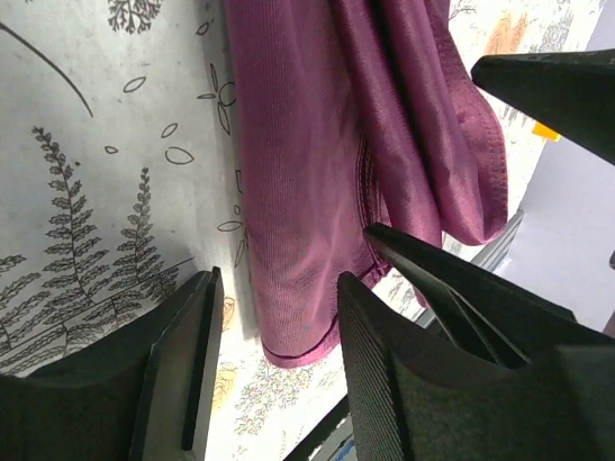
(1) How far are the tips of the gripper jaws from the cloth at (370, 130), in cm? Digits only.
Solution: 5.8
